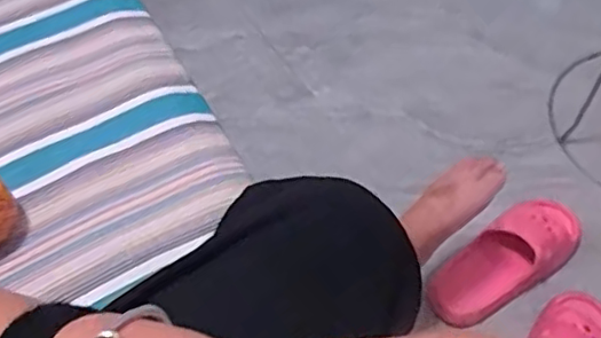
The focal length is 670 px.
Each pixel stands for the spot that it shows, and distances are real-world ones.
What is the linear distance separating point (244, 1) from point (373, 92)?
0.385m

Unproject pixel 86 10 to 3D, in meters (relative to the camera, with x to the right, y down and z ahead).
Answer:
(-0.239, -0.177, 0.729)

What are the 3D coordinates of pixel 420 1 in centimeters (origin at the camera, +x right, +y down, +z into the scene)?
(26.4, -36.9, 147.9)

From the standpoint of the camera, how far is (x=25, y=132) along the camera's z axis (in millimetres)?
631

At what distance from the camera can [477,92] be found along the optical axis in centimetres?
132.8

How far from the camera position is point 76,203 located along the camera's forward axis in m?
0.594

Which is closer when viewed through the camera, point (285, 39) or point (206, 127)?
point (206, 127)

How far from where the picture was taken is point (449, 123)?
128.7cm

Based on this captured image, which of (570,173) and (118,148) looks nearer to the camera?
(118,148)

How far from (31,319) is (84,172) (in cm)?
39.9

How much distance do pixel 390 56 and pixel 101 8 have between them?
785 millimetres

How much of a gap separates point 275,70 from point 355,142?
22.3cm

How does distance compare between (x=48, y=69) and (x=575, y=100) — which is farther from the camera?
(x=575, y=100)

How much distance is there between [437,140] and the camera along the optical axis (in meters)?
1.266

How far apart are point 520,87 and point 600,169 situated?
21.6cm

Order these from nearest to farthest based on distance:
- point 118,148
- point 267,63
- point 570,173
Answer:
1. point 118,148
2. point 570,173
3. point 267,63

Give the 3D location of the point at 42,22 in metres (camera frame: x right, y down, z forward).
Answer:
(-0.284, -0.162, 0.718)

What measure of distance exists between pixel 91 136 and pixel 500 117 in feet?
2.870

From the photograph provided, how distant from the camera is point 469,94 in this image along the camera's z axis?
132.6 centimetres

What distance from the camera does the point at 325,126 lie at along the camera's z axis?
1297mm

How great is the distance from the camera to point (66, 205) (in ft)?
1.942

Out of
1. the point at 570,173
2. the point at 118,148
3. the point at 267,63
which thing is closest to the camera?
the point at 118,148

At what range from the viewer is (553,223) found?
1.081 meters
